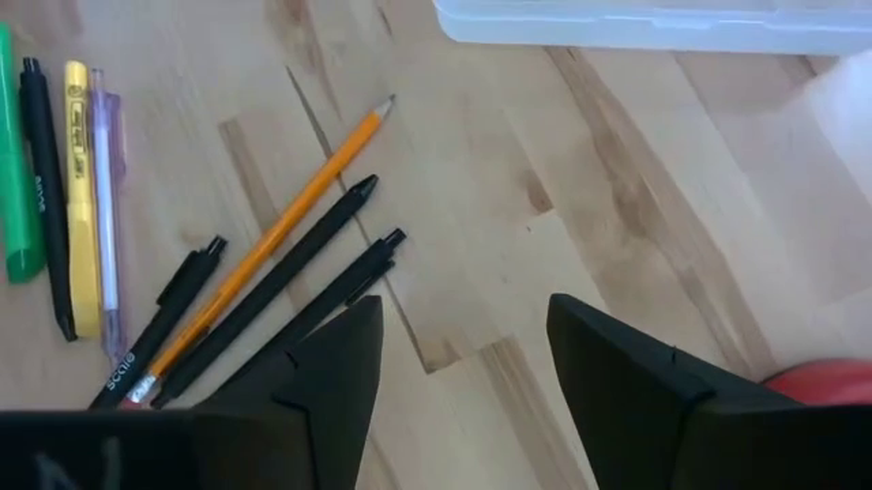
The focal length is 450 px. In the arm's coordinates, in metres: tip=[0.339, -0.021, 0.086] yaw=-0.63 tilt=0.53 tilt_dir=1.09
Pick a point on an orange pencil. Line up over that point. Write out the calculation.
Orange pencil: pixel (294, 223)
Where the gripper would land: (477, 319)
Gap right in the image ~ -0.088 m
Gap up in the image ~ 0.046 m
Image right, in the arm's axes = (cos(yaw), sin(yaw)) = (cos(-0.63), sin(-0.63)) = (0.808, -0.589)
Image up, in the arm's axes = (-sin(yaw), cos(yaw)) = (0.589, 0.808)
Move = gap right * image right + gap up * image up = -0.088 * (0.808, -0.589) + 0.046 * (0.589, 0.808) = (-0.044, 0.089) m
Goal = tip + move = (0.339, -0.021) + (-0.044, 0.089) = (0.295, 0.068) m
Distance to move = sqrt((-0.044)**2 + 0.089**2) = 0.099 m
Lined up before moving (within 0.02 m)? 0.099 >= 0.02, so no
